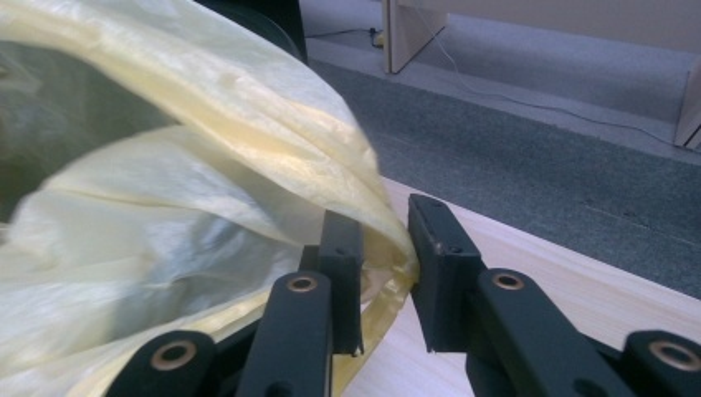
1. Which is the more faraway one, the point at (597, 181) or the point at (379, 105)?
the point at (379, 105)
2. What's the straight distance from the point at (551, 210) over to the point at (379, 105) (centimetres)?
83.4 centimetres
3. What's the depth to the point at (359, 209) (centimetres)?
9.3 centimetres
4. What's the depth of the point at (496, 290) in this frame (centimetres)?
6.8 centimetres
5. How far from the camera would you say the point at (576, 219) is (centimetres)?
112.8 centimetres
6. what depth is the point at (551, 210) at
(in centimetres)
116.0 centimetres
